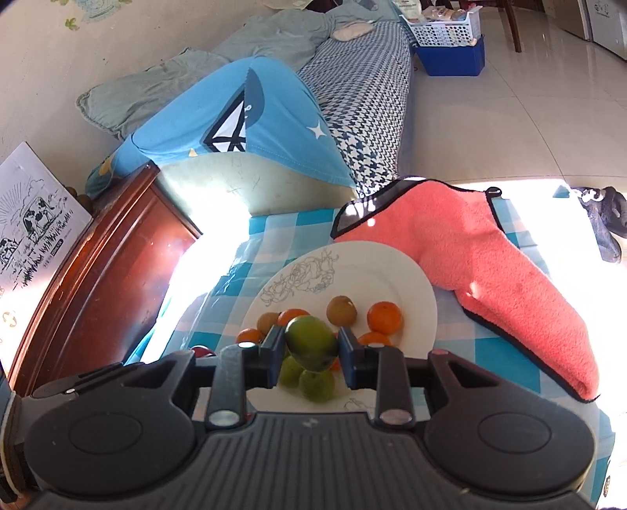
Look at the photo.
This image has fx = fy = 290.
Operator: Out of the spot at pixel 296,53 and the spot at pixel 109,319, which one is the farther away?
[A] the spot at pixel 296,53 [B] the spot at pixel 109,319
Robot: A
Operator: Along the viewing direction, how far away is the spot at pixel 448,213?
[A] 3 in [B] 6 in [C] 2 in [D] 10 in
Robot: D
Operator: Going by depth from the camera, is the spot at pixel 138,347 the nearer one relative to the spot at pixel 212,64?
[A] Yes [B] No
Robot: A
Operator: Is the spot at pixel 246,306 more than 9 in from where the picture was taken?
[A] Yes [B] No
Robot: A
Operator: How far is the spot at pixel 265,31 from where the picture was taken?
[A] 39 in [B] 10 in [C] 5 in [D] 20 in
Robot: A
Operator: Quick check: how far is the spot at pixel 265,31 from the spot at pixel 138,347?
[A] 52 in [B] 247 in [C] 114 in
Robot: A
